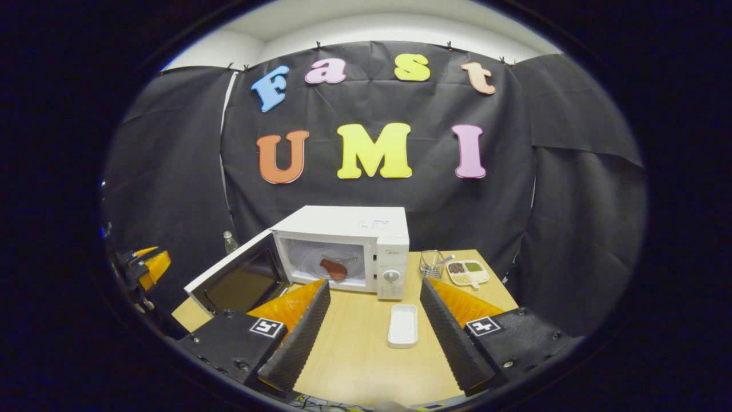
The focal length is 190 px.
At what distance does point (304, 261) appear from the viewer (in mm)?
676

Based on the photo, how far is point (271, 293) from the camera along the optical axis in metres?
0.475

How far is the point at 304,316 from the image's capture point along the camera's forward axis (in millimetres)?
87

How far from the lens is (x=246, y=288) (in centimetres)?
38.0

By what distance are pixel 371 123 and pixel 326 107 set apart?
257 millimetres

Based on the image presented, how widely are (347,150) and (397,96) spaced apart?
0.418 m

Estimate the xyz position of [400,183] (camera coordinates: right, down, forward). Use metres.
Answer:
(0.155, -0.147, 0.879)

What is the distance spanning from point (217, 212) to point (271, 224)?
0.350 metres

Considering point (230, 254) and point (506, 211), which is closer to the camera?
point (230, 254)

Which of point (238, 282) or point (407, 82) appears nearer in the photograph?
point (238, 282)

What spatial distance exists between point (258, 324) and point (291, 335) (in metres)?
0.019

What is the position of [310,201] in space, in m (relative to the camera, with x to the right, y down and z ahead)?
(-0.304, -0.056, 0.937)

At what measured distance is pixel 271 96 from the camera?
73.0cm

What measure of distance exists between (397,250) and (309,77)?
41.18 inches

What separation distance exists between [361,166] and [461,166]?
501 millimetres

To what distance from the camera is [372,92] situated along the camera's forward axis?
75.2 cm

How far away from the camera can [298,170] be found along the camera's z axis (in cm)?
88.7

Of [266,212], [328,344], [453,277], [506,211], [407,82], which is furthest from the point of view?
[266,212]

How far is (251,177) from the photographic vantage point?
886 mm

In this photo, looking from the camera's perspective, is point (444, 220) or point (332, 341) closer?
point (332, 341)

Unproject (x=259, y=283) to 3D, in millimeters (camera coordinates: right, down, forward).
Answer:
(-325, 247, 434)

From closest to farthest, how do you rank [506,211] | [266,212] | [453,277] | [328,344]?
[328,344] → [453,277] → [506,211] → [266,212]

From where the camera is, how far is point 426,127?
0.782 metres
